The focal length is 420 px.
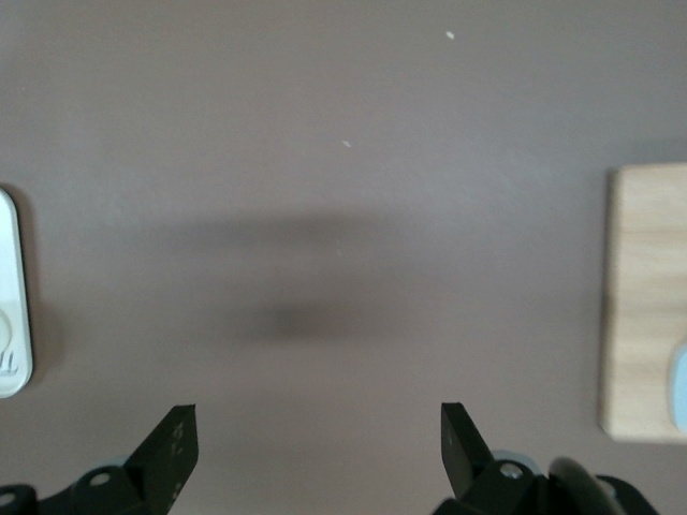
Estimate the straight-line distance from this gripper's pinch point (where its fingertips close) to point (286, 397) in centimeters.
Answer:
26.3

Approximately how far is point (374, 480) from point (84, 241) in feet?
1.230

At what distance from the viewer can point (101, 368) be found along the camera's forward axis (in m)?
0.428

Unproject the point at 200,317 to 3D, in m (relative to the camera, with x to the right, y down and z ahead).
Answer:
(-0.144, 0.057, 0.410)

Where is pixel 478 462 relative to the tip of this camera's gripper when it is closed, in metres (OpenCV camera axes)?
(0.047, -0.004, -0.052)

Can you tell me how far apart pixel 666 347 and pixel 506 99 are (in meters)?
0.256

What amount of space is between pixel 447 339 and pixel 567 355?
10.9cm

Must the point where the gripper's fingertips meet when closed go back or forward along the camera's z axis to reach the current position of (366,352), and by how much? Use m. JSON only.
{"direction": "forward", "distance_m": 0.232}

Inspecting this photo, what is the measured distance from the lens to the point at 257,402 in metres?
0.414

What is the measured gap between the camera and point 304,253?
1.285 ft

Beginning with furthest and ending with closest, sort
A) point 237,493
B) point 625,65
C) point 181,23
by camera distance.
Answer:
point 237,493
point 181,23
point 625,65

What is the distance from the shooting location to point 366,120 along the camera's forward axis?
37.2 centimetres

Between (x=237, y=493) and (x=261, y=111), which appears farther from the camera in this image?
(x=237, y=493)

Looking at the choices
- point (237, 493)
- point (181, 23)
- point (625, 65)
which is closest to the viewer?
point (625, 65)

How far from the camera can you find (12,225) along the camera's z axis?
1.351ft

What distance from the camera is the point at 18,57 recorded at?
39.8cm

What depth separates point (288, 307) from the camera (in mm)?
399

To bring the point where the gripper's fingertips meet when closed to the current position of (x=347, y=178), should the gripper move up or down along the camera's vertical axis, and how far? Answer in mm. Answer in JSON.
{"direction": "up", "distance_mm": 133}

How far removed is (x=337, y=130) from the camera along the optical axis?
1.231ft

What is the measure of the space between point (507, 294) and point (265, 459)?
0.289m

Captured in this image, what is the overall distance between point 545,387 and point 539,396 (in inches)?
0.40

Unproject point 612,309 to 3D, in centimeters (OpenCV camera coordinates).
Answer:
(23.3, 4.4, 36.1)

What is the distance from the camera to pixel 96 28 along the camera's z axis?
388 millimetres

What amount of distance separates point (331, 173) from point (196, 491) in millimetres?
357

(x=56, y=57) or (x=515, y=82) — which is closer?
(x=515, y=82)

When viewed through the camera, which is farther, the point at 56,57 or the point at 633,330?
the point at 56,57

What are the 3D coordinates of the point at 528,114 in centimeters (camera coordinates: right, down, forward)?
(15.8, -12.6, 35.7)
